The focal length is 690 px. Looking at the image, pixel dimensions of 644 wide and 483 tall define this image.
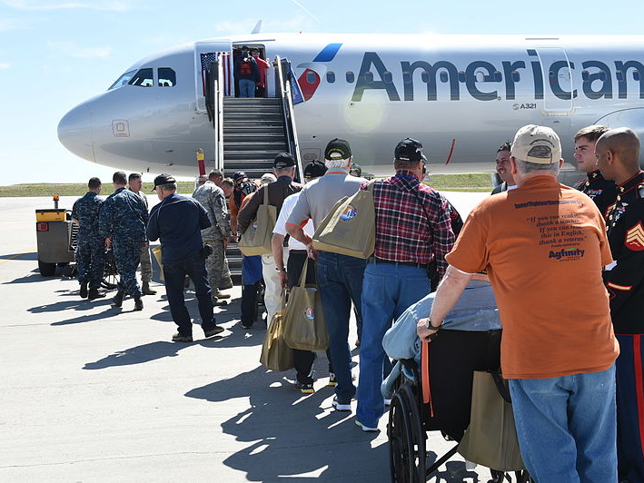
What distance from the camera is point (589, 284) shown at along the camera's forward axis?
252cm

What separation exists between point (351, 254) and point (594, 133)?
1524 millimetres

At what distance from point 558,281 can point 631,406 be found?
1.12m

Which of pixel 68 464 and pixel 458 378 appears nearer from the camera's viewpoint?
pixel 458 378

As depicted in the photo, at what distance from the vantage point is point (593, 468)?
8.56ft

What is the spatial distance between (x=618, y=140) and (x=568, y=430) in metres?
1.42

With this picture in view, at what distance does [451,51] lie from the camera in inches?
574

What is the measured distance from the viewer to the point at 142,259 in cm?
987

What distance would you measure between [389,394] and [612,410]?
1.28 m

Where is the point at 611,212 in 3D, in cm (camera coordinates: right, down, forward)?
(140, -14, 331)

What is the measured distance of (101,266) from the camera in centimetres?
947

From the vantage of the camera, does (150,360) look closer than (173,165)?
Yes

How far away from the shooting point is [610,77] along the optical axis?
49.7ft

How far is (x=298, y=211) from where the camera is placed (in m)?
4.94

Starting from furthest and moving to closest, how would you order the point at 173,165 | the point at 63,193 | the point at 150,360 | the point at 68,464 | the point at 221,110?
1. the point at 63,193
2. the point at 173,165
3. the point at 221,110
4. the point at 150,360
5. the point at 68,464

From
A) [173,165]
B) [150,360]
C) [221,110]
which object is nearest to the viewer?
[150,360]

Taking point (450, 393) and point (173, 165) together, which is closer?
point (450, 393)

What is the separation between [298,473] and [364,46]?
11.7 meters

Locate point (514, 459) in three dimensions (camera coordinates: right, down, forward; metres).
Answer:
(0.79, 0.90, 2.84)

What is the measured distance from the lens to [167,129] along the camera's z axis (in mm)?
13683

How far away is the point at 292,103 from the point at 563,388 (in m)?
10.7

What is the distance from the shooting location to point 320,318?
4.86 m

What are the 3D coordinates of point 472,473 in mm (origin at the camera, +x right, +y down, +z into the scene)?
(811, 1249, 3707)
